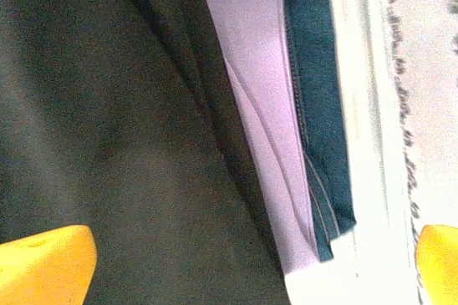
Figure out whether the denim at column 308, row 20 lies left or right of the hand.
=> Right
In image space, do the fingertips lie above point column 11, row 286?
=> Yes
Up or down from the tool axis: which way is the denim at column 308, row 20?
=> Up
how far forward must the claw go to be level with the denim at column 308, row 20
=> 144 mm
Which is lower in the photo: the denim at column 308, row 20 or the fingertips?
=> The fingertips
